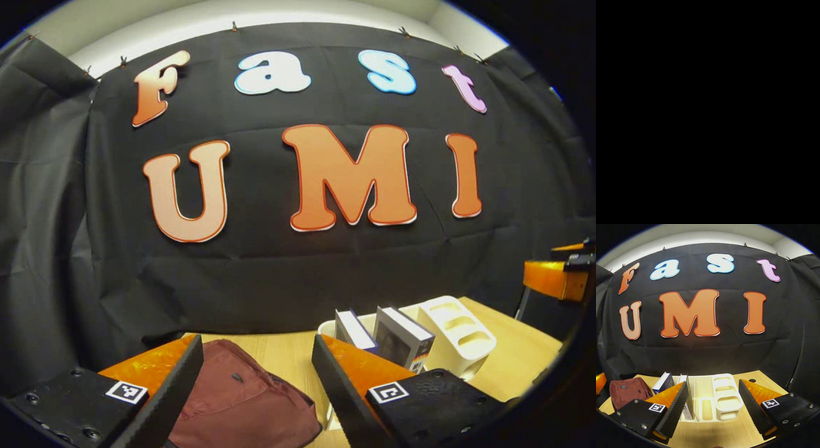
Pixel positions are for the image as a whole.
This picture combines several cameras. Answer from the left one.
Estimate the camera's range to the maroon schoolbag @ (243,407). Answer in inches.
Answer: Looks like 11.7 in.
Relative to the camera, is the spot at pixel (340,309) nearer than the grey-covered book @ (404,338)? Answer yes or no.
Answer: no
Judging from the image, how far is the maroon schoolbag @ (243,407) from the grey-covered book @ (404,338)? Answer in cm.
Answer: Somewhere around 33.0 cm.
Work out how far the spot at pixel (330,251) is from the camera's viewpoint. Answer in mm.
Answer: I'd estimate 647 mm.
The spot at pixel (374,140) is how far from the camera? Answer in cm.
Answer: It's about 58.4 cm away.
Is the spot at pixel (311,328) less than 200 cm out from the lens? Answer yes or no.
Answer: yes
